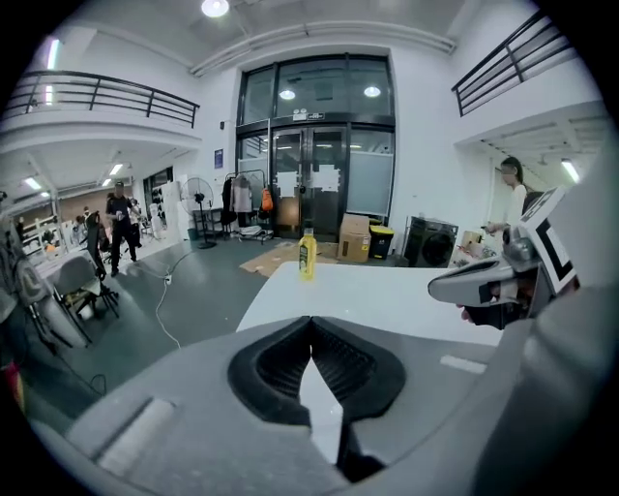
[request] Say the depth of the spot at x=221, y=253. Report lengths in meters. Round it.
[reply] 2.5 m.
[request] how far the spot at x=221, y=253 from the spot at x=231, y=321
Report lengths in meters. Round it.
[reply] 1.7 m.
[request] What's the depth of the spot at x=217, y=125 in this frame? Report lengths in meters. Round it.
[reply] 2.5 m.
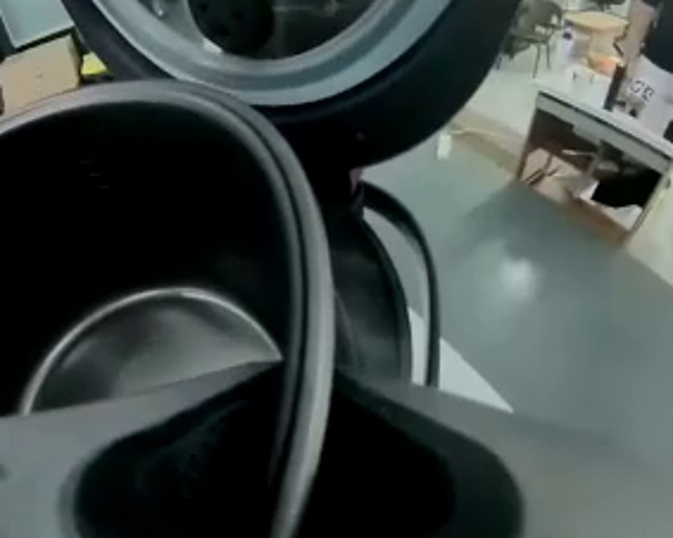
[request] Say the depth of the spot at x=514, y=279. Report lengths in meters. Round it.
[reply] 1.3 m.
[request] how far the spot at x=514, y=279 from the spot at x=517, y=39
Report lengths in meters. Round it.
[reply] 3.2 m.
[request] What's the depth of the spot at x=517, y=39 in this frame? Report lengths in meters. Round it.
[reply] 3.0 m.
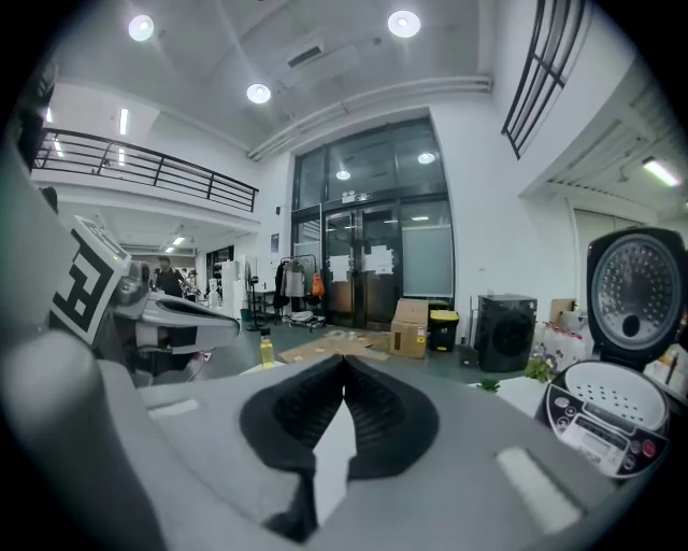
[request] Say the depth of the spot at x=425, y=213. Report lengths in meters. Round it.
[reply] 2.7 m.
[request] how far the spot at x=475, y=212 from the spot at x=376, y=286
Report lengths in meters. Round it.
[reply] 2.1 m.
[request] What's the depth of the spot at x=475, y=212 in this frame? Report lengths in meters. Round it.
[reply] 2.0 m.
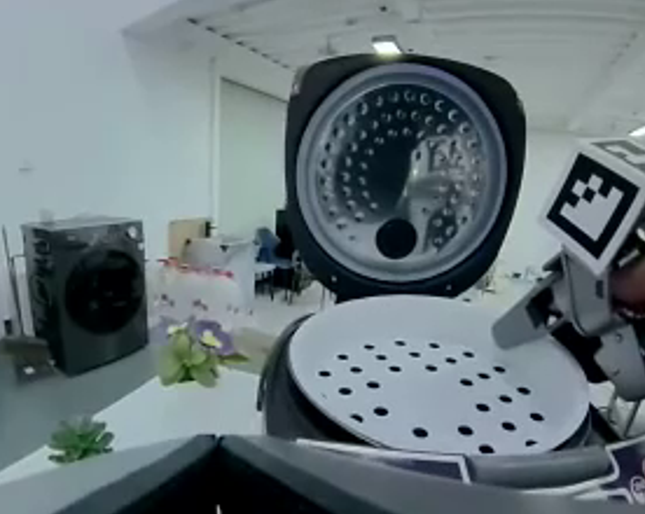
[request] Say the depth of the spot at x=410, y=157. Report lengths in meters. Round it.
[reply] 0.4 m.
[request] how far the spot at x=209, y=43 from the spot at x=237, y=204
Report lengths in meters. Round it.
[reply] 1.8 m.
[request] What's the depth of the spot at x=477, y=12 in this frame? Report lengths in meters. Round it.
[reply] 2.6 m.
